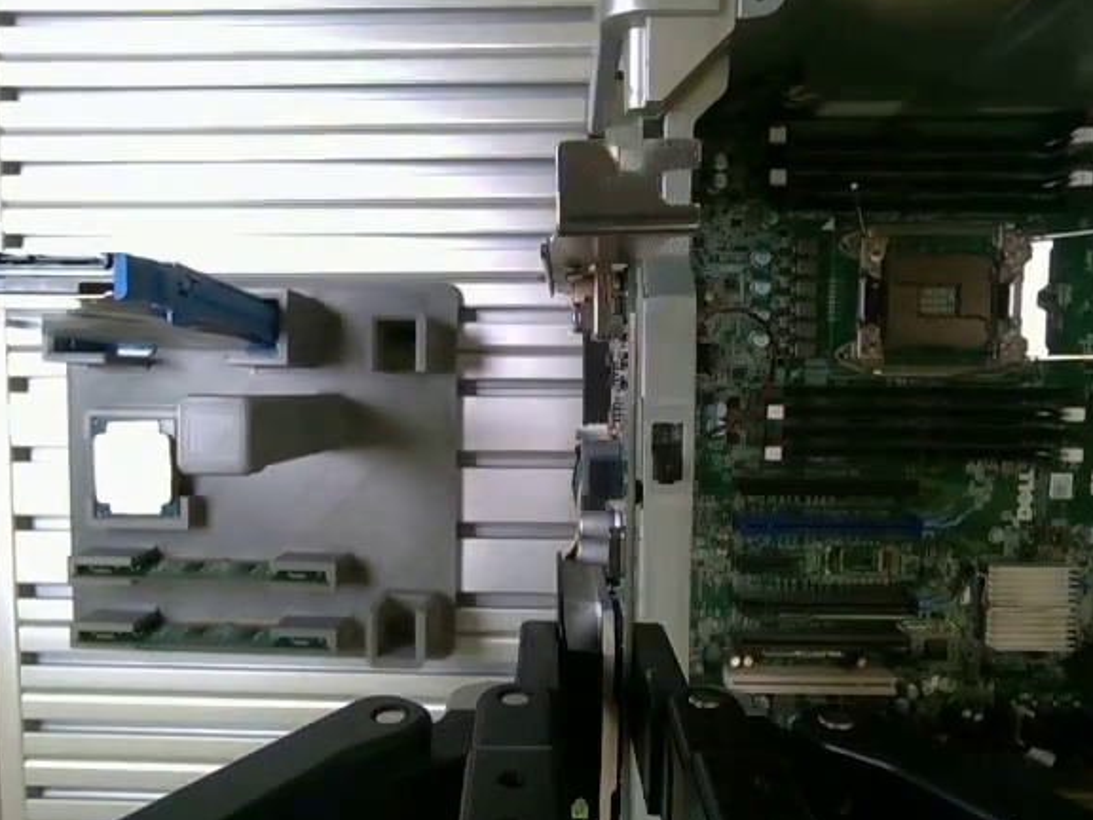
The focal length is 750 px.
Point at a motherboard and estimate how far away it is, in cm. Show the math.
Pixel: (919, 524)
Edges: (916, 709), (922, 122)
Apparent size = √((922 - 916)² + (709 - 122)²) = 587 px
Physical size ≈ 30.3 cm
Depth = focal length × physical size / apparent size = 750 × 30.3 / 587 = 38.7 cm
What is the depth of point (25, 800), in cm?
44.0
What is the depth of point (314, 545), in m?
0.41
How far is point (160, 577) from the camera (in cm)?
39.9
